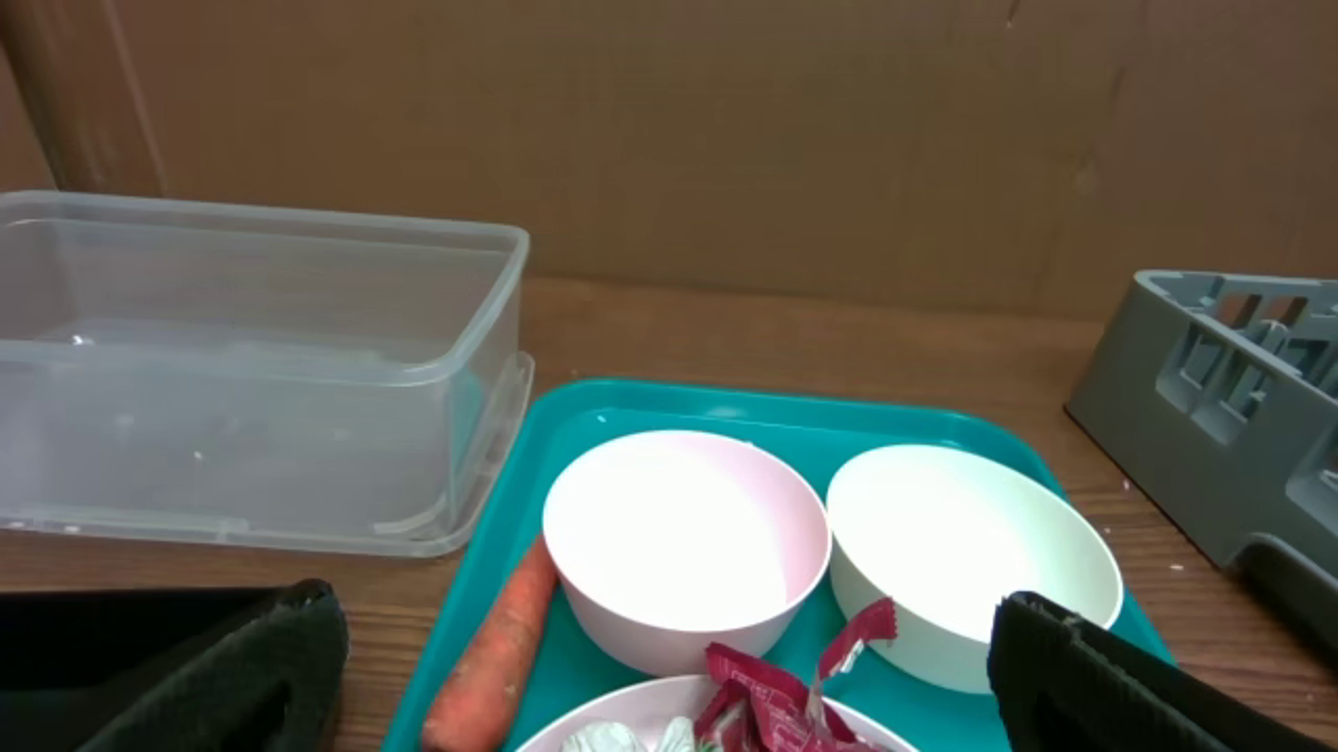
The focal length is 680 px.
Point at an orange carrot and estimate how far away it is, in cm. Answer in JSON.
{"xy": [471, 717], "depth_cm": 22.2}
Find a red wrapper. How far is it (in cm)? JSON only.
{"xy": [768, 713], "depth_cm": 21.8}
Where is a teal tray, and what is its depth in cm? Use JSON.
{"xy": [816, 431], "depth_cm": 42.7}
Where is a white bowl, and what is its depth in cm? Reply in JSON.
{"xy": [954, 533], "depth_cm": 33.1}
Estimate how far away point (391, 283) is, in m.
0.417
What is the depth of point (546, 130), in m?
0.552
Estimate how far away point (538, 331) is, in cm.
52.3
